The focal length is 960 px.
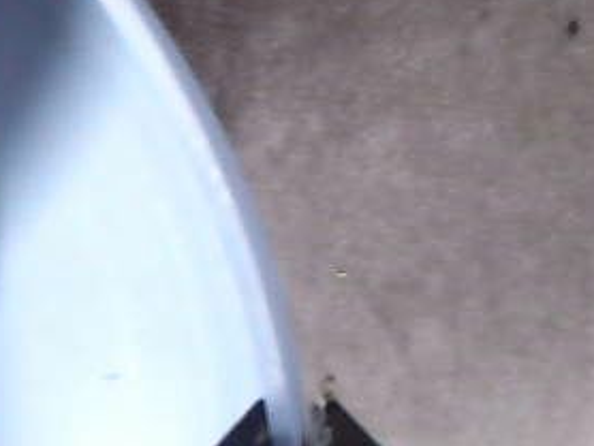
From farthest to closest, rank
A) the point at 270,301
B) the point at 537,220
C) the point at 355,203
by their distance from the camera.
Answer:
the point at 355,203 → the point at 537,220 → the point at 270,301

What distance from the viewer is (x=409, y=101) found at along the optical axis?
0.881 ft

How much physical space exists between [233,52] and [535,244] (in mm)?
108

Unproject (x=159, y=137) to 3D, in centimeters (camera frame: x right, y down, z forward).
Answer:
(-2.0, -1.2, 13.9)

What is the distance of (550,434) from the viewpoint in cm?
24.9

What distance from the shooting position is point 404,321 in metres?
0.27

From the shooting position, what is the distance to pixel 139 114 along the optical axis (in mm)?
140

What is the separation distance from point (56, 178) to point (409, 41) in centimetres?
14.2

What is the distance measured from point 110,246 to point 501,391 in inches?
5.50

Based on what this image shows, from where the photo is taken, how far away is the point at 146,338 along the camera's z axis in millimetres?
151

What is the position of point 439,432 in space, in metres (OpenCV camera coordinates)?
(0.039, 0.057, 0.262)

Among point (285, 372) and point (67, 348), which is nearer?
point (285, 372)

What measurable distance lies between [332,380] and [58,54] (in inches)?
6.14

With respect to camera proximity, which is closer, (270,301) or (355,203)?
(270,301)

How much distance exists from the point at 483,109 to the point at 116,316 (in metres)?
0.14

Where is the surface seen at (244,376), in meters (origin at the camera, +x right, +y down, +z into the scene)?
(-0.008, 0.023, 0.142)

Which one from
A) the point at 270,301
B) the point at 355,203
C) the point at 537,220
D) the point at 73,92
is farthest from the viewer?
the point at 355,203

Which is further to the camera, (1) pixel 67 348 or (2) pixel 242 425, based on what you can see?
(1) pixel 67 348

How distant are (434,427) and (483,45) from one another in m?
0.10

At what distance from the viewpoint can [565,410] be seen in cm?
24.7

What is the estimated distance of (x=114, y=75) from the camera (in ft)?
0.46

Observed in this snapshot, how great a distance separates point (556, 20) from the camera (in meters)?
0.25

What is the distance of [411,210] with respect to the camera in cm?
26.7
